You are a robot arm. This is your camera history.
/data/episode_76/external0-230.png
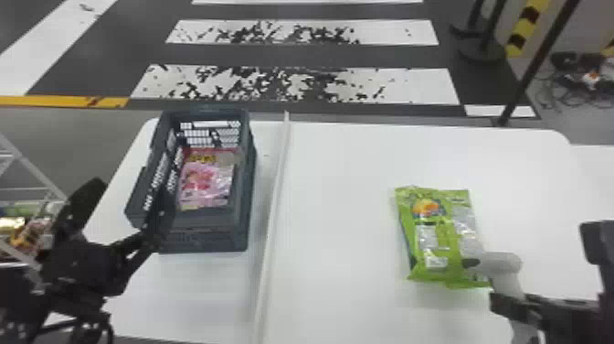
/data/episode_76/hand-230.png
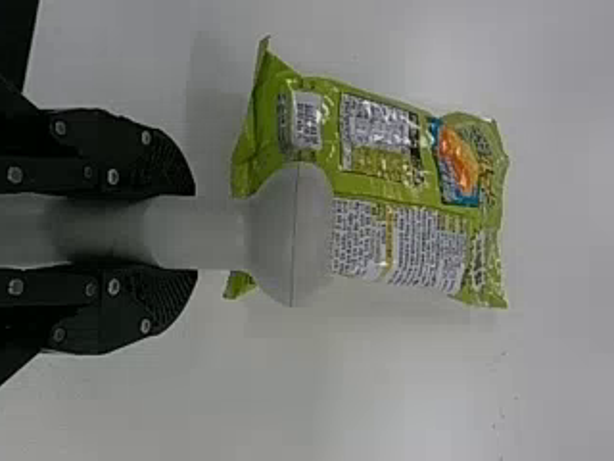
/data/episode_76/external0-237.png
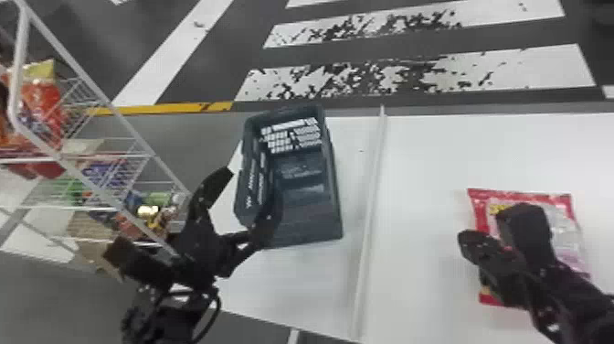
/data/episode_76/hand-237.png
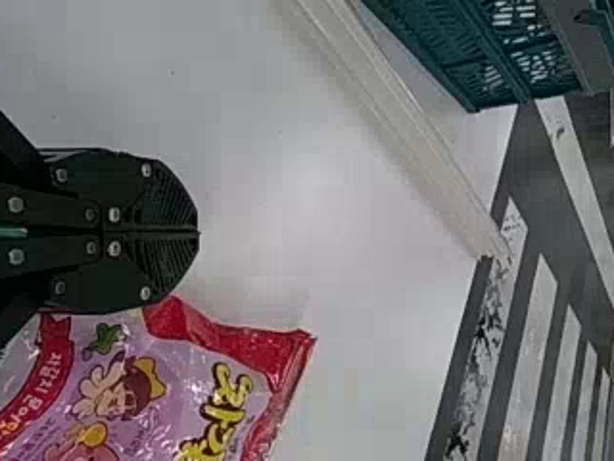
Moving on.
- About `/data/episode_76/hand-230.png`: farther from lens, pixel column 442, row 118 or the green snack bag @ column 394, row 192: Pixel column 442, row 118.
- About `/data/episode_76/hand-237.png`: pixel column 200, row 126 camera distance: 25.2 cm.
